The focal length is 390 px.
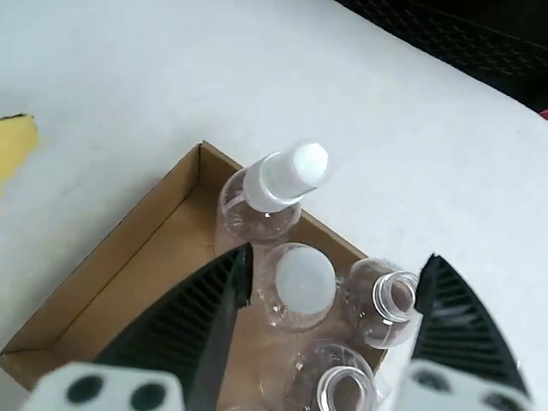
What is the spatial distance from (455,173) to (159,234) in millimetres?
241

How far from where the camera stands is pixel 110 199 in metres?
0.28

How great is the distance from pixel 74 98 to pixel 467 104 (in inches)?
13.32

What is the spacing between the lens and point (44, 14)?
34.0 centimetres

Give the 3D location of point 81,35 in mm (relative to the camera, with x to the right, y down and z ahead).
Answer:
(-161, -142, 334)

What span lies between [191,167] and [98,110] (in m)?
0.11

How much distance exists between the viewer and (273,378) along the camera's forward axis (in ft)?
0.80

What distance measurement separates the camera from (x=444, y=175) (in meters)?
0.32

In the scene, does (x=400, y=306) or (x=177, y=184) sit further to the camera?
(x=177, y=184)

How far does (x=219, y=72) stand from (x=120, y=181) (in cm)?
12.8

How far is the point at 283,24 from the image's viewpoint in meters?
0.37

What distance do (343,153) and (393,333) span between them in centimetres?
17.7

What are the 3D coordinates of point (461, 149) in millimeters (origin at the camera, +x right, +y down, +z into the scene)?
(165, -45, 335)

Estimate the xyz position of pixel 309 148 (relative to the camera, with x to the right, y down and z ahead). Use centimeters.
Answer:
(1.4, -1.8, 13.4)

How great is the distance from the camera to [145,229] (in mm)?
250

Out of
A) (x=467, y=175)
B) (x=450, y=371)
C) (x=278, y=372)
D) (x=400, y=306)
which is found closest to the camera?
(x=450, y=371)

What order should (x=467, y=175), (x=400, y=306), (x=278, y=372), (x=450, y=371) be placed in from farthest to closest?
(x=467, y=175) → (x=278, y=372) → (x=400, y=306) → (x=450, y=371)

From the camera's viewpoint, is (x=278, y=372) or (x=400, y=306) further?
(x=278, y=372)

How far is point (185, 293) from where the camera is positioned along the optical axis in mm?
107

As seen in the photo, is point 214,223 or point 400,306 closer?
point 400,306

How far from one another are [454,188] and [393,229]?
0.07 m

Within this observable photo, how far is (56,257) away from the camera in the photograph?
259 mm

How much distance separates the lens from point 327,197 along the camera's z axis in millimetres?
300
